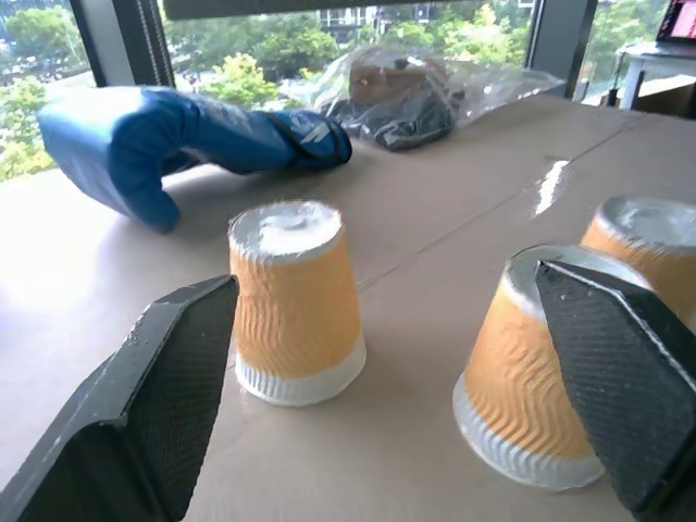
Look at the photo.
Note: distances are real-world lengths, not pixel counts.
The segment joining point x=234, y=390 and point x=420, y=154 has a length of 37.1 centimetres.
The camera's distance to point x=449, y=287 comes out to 29.0 centimetres.
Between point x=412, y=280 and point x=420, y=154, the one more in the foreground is point x=412, y=280.
